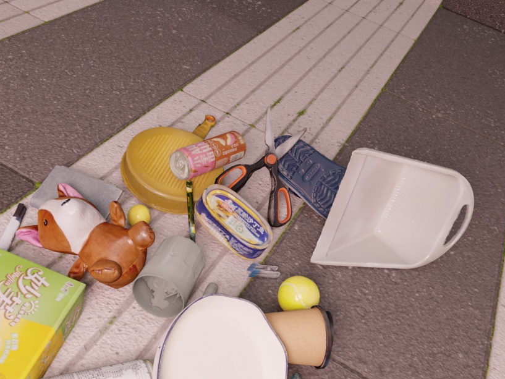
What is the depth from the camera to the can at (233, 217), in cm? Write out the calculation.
Edges: (203, 191), (268, 248)
Physical size across the view ≈ 14.9 cm
Size in the image = √((268 − 203)² + (248 − 191)²) = 86 px
Focal length ≈ 570 px
Distance from the camera = focal length × physical size / size in the image = 570 × 14.9 / 86 = 98.8 cm
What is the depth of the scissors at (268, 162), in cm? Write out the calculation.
Edges: (270, 108), (215, 183)
Physical size across the view ≈ 17.4 cm
Size in the image = √((270 − 215)² + (183 − 108)²) = 93 px
Distance from the camera = focal length × physical size / size in the image = 570 × 17.4 / 93 = 106.6 cm
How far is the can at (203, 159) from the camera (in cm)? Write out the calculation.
Edges: (171, 170), (243, 138)
Physical size across the view ≈ 14.6 cm
Size in the image = √((243 − 171)² + (170 − 138)²) = 79 px
Distance from the camera = focal length × physical size / size in the image = 570 × 14.6 / 79 = 105.3 cm
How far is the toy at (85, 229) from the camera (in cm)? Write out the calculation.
Edges: (41, 205), (137, 276)
Physical size across the view ≈ 18.2 cm
Size in the image = √((137 − 41)² + (276 − 205)²) = 119 px
Distance from the camera = focal length × physical size / size in the image = 570 × 18.2 / 119 = 87.2 cm
